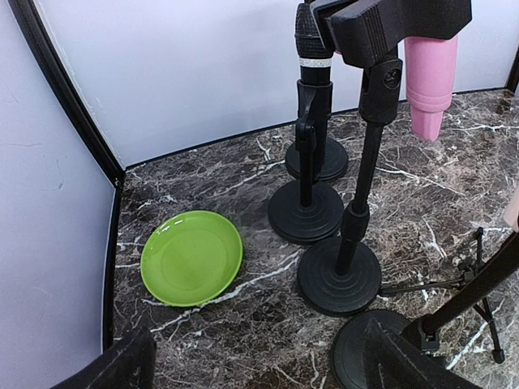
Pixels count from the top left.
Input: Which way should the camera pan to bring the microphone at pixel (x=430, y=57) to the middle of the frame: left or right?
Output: right
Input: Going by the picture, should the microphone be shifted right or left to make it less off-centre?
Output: left
